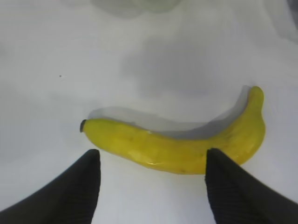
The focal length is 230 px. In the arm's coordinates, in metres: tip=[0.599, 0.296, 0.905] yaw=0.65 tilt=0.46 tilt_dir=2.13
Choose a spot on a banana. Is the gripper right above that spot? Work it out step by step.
Banana: at (177, 149)
Spot straight below the gripper: (147, 146)
Error right in the image ~ 0.030 m
Error up in the image ~ -0.002 m
Image right, in the arm's axes = (cos(yaw), sin(yaw)) = (cos(0.65), sin(0.65)) = (0.796, 0.605)
Image up, in the arm's axes = (-sin(yaw), cos(yaw)) = (-0.605, 0.796)
Move = error right * image right + error up * image up = 0.030 * (0.796, 0.605) + (-0.002) * (-0.605, 0.796) = (0.025, 0.017) m
Goal = tip + move = (0.599, 0.296) + (0.025, 0.017) = (0.624, 0.313) m
Length of the move = sqrt(0.025**2 + 0.017**2) = 0.030 m
Lined up (within 0.02 m)? 0.030 >= 0.02, so no
